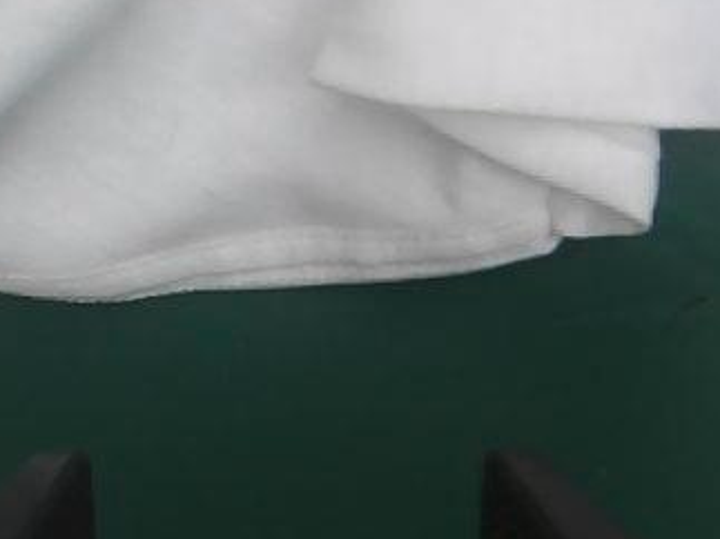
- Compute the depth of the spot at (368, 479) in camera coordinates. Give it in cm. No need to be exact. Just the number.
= 20
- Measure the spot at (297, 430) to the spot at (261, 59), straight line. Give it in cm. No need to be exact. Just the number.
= 7
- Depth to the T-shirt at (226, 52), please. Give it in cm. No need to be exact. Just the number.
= 18
